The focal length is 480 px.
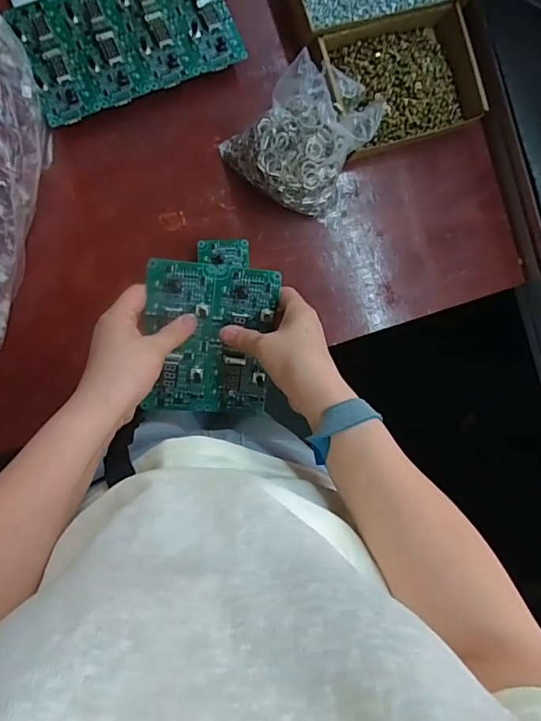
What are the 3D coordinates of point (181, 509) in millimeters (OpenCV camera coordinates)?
(-49, 83, 264)

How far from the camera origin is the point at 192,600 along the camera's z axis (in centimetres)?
19.5

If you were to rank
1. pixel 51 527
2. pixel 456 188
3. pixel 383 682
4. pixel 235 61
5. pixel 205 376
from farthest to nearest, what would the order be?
pixel 456 188, pixel 235 61, pixel 205 376, pixel 51 527, pixel 383 682

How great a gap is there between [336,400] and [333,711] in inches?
8.33

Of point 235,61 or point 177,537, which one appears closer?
point 177,537

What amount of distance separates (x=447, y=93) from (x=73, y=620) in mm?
650

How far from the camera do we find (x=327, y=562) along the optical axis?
8.87 inches

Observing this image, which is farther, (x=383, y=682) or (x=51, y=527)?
(x=51, y=527)

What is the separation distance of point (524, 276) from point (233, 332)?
416 millimetres

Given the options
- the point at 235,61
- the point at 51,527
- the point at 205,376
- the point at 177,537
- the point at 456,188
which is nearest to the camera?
the point at 177,537

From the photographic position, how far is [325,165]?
506 millimetres

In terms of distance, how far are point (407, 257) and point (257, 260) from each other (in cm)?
18.8

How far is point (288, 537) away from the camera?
0.246 meters

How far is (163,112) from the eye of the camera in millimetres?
542

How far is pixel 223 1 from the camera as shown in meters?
0.529

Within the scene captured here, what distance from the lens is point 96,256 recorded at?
552mm

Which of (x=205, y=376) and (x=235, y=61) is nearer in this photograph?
(x=205, y=376)

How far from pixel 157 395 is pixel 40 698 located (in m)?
0.298

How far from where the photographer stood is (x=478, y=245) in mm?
605

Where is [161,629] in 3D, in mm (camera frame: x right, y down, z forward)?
(-41, 101, 180)

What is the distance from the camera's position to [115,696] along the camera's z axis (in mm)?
158

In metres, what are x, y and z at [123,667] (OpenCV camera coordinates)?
(-0.051, 0.106, 0.165)

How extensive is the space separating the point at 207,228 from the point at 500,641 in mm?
475
